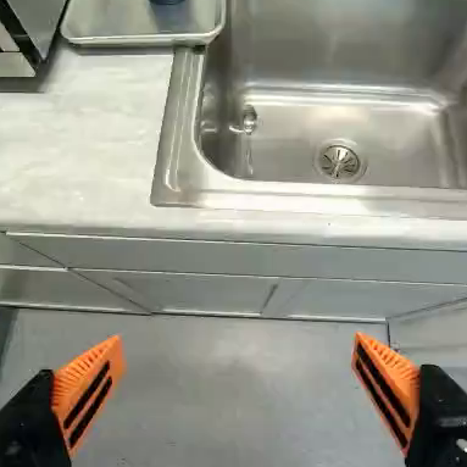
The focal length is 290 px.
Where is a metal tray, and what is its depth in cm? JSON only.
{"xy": [109, 12], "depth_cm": 44.0}
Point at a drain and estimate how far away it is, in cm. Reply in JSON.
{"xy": [339, 163], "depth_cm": 62.3}
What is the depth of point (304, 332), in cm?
115.7
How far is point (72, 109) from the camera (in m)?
0.405
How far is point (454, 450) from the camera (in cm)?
10.3
